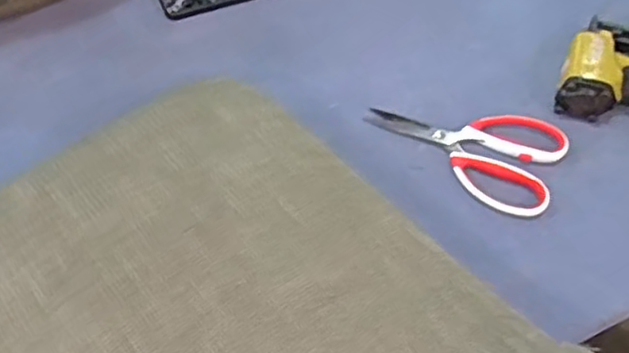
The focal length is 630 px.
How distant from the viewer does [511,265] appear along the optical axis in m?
0.578

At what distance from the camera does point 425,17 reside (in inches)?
30.78

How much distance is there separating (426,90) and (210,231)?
1.028 ft

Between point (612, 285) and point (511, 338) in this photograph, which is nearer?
point (511, 338)

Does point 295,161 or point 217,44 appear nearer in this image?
point 295,161

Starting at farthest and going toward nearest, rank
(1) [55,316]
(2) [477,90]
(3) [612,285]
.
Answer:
(2) [477,90] → (3) [612,285] → (1) [55,316]

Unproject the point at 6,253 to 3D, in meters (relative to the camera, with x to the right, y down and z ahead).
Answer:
(-0.246, 0.062, 0.477)

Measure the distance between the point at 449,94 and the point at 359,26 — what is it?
0.493 feet

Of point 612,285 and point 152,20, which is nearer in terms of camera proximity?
point 612,285

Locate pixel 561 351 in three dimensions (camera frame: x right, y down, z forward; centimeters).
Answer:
(17.4, 12.5, 46.8)

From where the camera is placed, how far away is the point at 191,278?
0.473m

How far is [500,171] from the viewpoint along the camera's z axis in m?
0.620

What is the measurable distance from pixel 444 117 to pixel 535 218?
137 millimetres

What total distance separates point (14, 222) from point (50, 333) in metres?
0.108

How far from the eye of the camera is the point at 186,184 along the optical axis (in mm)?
522

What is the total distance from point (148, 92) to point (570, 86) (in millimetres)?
441

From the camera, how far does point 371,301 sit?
476mm

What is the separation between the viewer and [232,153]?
551 millimetres

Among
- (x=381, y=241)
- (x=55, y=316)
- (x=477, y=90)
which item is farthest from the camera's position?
(x=477, y=90)

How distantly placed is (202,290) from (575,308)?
0.318m

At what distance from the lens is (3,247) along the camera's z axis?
1.576 feet

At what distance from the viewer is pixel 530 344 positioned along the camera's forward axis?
46.9 cm

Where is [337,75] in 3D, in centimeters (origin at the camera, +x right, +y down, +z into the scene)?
(2.5, -11.3, 71.2)
